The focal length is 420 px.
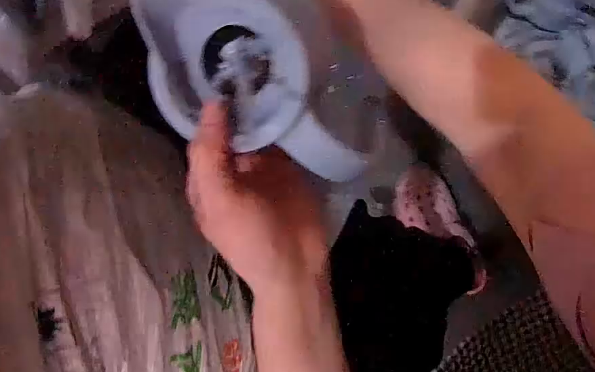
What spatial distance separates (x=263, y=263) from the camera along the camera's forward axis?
224 mm

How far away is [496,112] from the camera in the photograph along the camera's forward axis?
0.218m

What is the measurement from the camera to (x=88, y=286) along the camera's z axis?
407mm

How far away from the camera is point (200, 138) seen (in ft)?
0.681

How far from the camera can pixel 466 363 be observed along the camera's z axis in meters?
0.372

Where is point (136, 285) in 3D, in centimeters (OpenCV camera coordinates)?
(-20.0, 11.4, 46.5)

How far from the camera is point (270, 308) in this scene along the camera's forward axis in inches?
9.41

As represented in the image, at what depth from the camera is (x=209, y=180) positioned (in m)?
0.211

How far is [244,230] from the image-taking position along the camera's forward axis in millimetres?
217

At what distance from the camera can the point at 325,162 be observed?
0.233 metres
